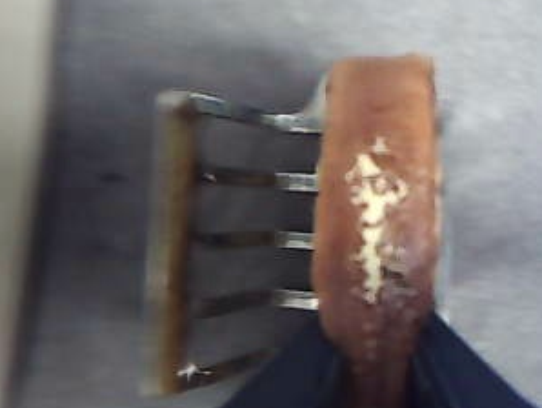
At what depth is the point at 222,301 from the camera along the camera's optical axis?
28.2cm

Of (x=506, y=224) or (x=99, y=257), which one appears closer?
(x=506, y=224)

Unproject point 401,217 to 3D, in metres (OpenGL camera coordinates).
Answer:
(0.017, -0.002, -0.106)

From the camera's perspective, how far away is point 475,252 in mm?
257

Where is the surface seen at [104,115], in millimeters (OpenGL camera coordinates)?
(-57, 31, -296)

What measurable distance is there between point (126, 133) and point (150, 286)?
5.3 centimetres

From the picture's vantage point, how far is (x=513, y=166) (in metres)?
0.252

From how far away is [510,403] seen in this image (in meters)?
0.094

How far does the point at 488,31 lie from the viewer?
10.03 inches

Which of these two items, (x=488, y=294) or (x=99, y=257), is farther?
(x=99, y=257)

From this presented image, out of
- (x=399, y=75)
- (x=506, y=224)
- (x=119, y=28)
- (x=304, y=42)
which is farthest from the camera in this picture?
(x=119, y=28)

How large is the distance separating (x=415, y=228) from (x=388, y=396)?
2.2cm

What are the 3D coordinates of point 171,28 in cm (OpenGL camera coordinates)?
(-3.4, 6.1, -28.9)

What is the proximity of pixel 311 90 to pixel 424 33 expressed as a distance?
1.64 inches

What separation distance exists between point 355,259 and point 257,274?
17.4 centimetres

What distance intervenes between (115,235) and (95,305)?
0.025 metres

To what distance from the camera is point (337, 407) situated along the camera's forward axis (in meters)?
0.113

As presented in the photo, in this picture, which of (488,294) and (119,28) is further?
(119,28)

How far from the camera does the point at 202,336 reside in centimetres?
28.6

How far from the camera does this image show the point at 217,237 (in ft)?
0.924

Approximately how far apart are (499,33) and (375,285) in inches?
6.74

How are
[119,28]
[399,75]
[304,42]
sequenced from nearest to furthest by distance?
1. [399,75]
2. [304,42]
3. [119,28]

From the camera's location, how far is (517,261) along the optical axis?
0.828 ft
